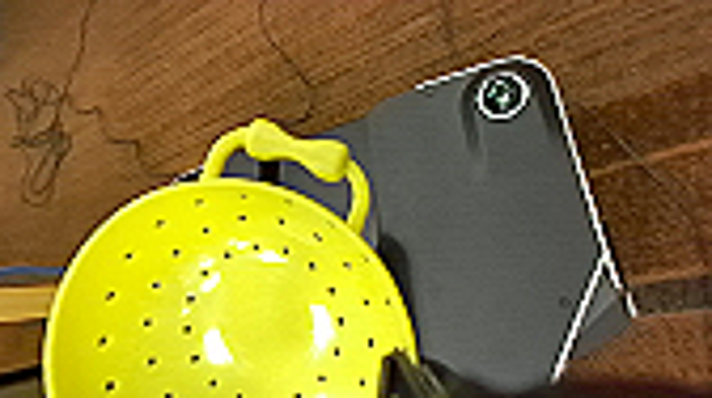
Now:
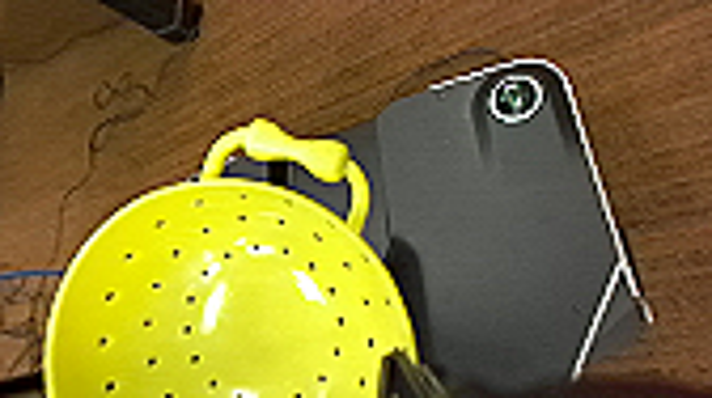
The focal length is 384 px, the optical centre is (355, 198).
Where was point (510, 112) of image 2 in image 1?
[497, 108]
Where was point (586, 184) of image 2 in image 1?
[570, 175]
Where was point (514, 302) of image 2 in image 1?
[501, 296]
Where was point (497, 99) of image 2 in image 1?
[485, 95]
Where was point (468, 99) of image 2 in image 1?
[456, 96]
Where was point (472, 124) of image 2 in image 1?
[460, 121]
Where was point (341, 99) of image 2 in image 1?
[329, 98]
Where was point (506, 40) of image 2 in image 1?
[496, 38]
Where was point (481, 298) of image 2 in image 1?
[468, 292]
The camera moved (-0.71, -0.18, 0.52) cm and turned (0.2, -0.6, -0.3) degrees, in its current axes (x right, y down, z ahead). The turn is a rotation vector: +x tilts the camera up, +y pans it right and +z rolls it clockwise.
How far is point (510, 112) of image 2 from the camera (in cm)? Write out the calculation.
In image 1: (497, 108)
Lens distortion: small
With the camera's turn undone = (497, 108) rotated by (-0.2, 0.6, 0.3) degrees = (502, 110)
Parallax in x = 502 - 510 = -8 px, too small to triangulate
Depth ≈ 42.9 cm
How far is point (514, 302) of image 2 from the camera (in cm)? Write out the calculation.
In image 1: (501, 296)
Lens distortion: small
With the camera's turn undone = (501, 296) rotated by (-0.2, 0.6, 0.3) degrees = (505, 299)
Parallax in x = 505 - 514 = -9 px, too small to triangulate
Depth ≈ 38.6 cm
